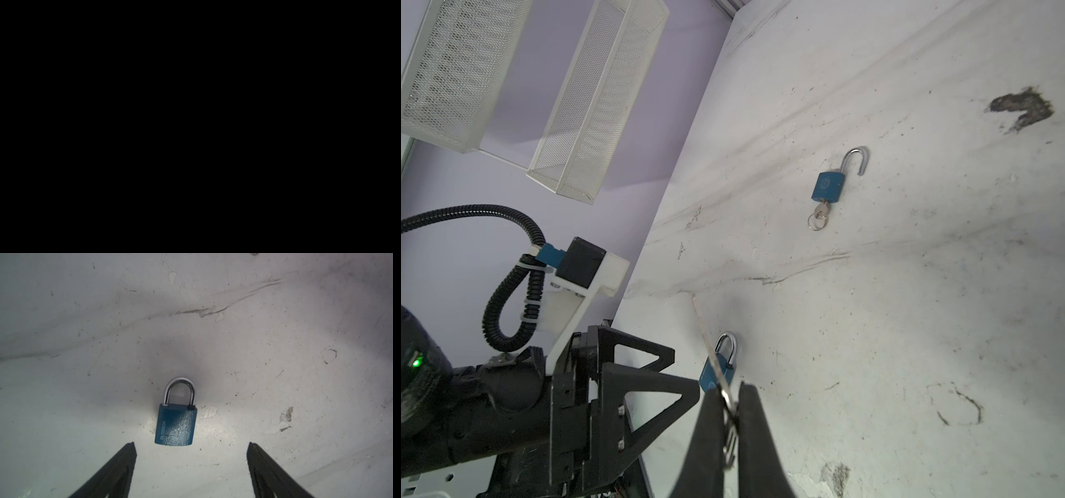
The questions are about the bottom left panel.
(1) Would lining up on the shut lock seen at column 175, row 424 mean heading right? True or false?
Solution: False
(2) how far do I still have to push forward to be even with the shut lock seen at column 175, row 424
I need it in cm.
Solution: 3.6
